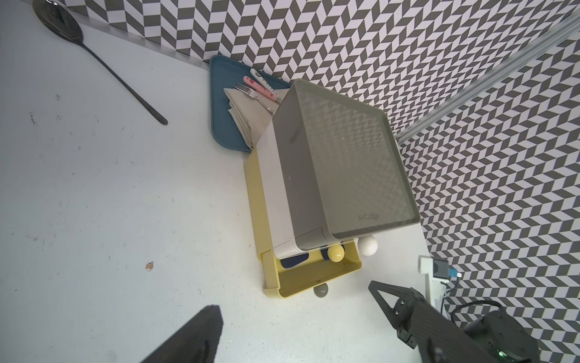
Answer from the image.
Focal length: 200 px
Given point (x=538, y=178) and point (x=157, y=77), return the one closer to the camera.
point (x=157, y=77)

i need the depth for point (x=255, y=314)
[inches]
Point (x=255, y=314) sits about 13.8 inches away.

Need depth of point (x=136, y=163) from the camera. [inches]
About 12.5 inches.

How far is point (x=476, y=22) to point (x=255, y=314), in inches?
31.0 inches

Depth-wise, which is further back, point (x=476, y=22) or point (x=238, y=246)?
The farther one is point (x=476, y=22).

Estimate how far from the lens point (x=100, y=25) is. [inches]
Point (x=100, y=25) sits about 13.8 inches away.

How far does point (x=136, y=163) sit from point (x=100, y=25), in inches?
It comes to 9.7 inches.

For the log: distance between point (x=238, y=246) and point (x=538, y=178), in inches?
32.5 inches

